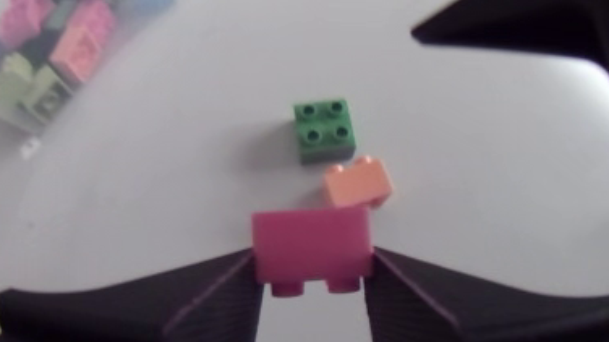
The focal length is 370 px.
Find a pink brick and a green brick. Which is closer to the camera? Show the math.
Pink brick: pixel (313, 248), depth ≈ 9.4 cm
Green brick: pixel (326, 130), depth ≈ 20.6 cm
Compare the depths: 9.4 < 20.6
Closer: pink brick
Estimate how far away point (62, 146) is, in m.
0.219
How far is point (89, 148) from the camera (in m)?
0.219
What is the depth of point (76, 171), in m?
0.213
